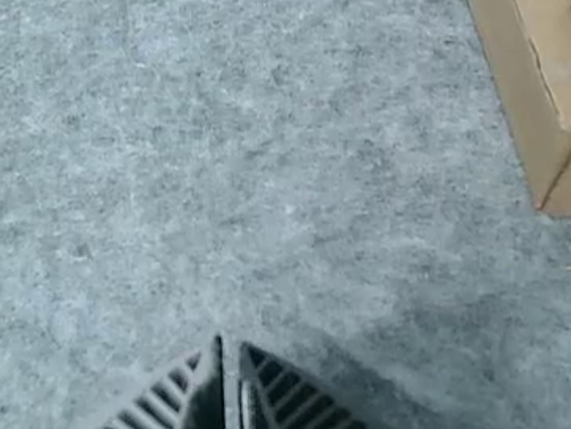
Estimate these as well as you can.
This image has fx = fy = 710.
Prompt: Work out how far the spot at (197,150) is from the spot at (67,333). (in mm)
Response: 72 mm

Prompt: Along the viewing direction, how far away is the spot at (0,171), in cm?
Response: 23.5 cm

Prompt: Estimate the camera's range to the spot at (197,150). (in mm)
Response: 233 mm

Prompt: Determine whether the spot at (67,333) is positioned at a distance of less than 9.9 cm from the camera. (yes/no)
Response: no

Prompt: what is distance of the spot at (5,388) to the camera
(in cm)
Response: 19.3 cm

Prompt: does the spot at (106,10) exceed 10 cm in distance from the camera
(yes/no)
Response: yes

